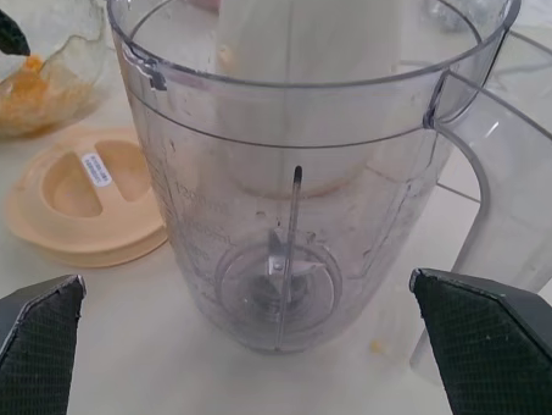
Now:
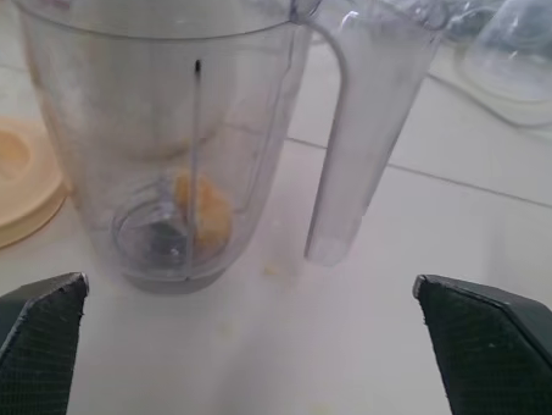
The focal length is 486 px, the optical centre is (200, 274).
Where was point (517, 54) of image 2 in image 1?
out of view
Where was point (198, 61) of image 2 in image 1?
[298, 167]
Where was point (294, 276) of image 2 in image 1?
[406, 362]
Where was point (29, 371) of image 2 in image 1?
on the gripper
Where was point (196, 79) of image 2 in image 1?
[294, 180]
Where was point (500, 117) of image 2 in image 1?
out of view
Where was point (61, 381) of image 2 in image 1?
on the gripper
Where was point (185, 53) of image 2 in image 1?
[281, 155]
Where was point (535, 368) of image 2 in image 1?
on the gripper
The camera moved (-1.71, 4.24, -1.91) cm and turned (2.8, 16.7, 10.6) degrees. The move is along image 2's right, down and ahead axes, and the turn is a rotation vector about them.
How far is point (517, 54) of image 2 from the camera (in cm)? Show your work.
In image 1: out of view, so can't triangulate
Estimated depth ≈ 46.6 cm
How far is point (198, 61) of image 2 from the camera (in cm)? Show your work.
In image 1: (298, 167)
Lens distortion: small
Without the rotation = (298, 167) rotated by (-2.8, -16.7, -10.6) degrees = (137, 190)
Disparity in y = 190 - 61 = 129 px
Pixels from centre = 190 - 274 = -84 px
Depth = (focal length × move down - pixels from centre × move ahead) / disparity = (486 × 4.24 - (-84) × (-1.91)) / 129 = (2060.64 - 160.44) / 129 = 1900.2 / 129 = 14.7 cm
